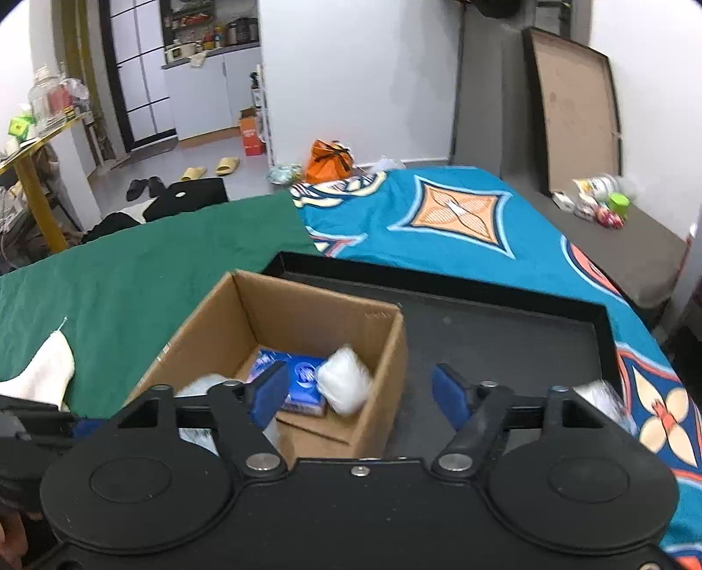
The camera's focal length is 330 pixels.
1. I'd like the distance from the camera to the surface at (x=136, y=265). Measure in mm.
That's 442 mm.
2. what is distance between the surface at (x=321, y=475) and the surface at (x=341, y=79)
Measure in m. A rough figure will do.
I'd say 1.51 m.
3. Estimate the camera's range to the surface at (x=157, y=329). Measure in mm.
Approximately 351 mm.
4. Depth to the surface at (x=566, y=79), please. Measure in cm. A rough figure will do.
56 cm from the camera.
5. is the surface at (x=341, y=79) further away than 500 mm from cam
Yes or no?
Yes.
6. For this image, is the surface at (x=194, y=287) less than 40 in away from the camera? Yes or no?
Yes.
